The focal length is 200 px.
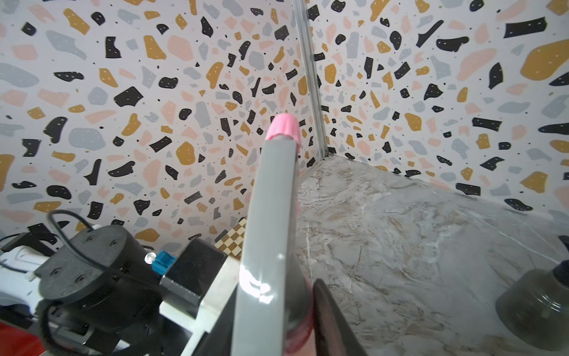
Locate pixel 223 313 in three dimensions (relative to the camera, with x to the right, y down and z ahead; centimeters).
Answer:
(-2.1, 4.7, 7.3)

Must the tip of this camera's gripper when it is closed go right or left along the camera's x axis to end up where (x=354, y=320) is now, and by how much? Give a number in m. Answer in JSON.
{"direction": "right", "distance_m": 0.159}

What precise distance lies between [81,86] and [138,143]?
0.490 ft

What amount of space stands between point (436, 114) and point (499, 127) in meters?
0.131

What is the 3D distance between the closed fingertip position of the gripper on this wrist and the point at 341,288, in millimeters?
461

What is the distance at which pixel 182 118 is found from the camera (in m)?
0.573

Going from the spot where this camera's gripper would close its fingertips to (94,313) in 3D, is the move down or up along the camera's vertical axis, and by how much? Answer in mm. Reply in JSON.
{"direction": "down", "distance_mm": 43}

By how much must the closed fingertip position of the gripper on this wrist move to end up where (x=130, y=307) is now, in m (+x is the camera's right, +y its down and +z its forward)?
(-0.121, 0.047, 0.065)

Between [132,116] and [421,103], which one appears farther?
[421,103]

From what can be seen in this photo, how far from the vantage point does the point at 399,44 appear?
1.742ft

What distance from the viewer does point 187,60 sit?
54.4cm

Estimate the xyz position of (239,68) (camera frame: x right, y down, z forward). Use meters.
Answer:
(-0.129, -0.321, 0.631)

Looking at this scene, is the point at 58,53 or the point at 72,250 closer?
the point at 72,250

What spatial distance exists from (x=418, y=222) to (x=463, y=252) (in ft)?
0.361

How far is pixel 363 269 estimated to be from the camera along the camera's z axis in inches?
19.79

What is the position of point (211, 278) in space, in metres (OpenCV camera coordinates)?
(-0.041, 0.056, 0.117)

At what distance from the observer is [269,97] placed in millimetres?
723

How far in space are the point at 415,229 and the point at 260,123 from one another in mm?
575

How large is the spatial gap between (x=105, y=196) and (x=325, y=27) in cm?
79.7

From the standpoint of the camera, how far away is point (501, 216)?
50.5cm

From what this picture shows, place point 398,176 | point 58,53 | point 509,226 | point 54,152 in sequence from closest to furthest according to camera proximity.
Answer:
point 58,53 < point 54,152 < point 509,226 < point 398,176

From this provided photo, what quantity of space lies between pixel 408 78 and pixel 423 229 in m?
0.389

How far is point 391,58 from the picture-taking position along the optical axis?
1.852 feet

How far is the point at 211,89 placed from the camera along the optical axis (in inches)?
23.63

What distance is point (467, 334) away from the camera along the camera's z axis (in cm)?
36.5

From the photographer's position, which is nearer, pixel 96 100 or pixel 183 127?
pixel 96 100

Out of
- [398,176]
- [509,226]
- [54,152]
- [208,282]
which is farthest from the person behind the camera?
[398,176]
